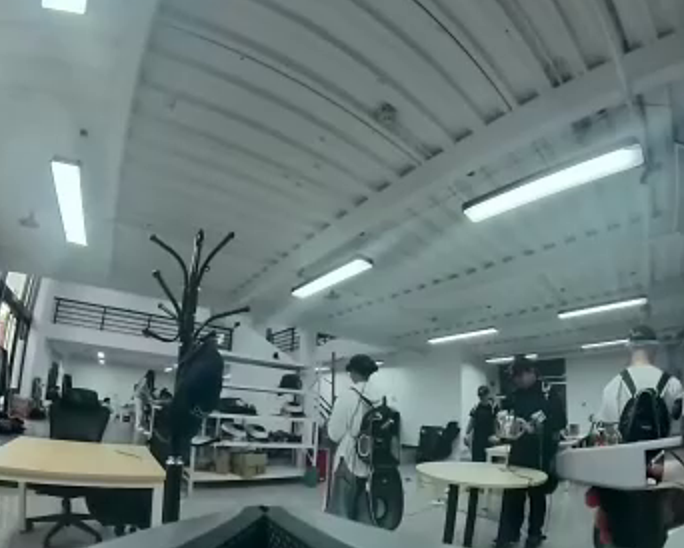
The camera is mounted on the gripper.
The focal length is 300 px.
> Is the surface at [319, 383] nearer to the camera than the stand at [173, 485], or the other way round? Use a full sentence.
In the comparison between the stand at [173, 485] and the surface at [319, 383], the closer to the camera is the stand at [173, 485].
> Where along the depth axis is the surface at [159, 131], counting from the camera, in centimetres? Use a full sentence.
In this image, the depth of the surface at [159, 131] is roughly 179 cm.
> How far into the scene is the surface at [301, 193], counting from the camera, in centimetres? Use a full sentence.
The range from the camera to the surface at [301, 193] is 255 cm.
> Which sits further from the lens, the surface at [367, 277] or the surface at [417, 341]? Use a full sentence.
Between the surface at [367, 277] and the surface at [417, 341], the one that lies farther from the camera is the surface at [417, 341].
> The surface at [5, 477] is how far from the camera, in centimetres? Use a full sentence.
The surface at [5, 477] lies at roughly 56 cm from the camera.
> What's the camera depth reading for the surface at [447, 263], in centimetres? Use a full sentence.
As far as I can tell, the surface at [447, 263] is 358 cm from the camera.
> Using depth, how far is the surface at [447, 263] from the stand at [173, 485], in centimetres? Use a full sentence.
A string stretched from the surface at [447, 263] to the stand at [173, 485] would measure 347 cm.
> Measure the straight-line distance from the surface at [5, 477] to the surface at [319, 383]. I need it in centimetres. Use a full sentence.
distance from the surface at [5, 477] to the surface at [319, 383] is roughly 436 cm
